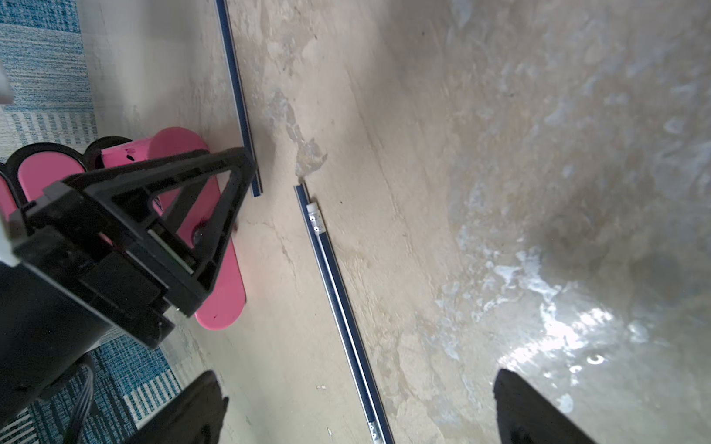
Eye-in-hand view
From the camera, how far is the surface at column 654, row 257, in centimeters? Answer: 9.5 centimeters
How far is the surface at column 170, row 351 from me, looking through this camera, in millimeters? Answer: 682 millimeters
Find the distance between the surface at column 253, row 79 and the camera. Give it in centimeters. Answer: 20.4 centimeters
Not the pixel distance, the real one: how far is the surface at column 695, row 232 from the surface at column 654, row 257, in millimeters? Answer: 12 millimeters
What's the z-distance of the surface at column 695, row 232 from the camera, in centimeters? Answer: 8.8 centimeters
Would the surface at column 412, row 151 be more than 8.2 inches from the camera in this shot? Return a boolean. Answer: false
